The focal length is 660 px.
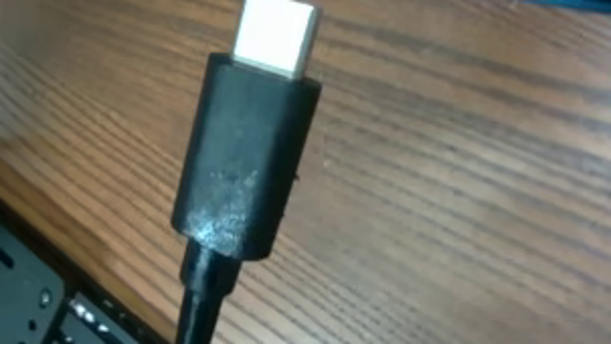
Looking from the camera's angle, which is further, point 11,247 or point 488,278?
point 11,247

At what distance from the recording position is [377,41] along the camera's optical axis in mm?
297

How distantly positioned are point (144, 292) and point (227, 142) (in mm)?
276

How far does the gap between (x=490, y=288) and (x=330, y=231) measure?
0.230 feet

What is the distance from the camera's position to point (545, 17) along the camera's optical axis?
275mm

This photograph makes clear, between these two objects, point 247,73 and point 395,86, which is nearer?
point 247,73

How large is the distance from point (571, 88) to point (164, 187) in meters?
0.18

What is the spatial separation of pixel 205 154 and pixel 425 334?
0.23 m

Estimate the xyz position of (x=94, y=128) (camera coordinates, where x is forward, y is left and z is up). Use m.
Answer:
(0.348, 0.115, 0.024)

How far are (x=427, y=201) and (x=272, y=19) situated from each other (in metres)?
0.22

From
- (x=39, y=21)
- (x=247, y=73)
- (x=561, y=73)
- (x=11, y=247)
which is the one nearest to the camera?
(x=247, y=73)

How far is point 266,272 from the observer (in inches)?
12.32

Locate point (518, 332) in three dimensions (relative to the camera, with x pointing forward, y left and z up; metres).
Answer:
(0.276, -0.084, -0.065)

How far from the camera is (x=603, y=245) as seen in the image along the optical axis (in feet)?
0.88

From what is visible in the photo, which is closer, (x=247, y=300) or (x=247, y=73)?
(x=247, y=73)

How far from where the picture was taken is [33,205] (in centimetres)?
36.4

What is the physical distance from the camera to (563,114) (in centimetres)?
27.3

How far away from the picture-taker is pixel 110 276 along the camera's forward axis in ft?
1.13

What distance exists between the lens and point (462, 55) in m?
0.28

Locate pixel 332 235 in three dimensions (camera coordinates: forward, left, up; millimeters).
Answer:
(302, -11, -29)

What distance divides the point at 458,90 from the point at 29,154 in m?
0.24

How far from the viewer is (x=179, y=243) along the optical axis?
1.080ft

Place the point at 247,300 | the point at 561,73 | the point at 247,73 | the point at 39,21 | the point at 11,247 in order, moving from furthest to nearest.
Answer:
the point at 39,21 > the point at 11,247 > the point at 247,300 > the point at 561,73 > the point at 247,73
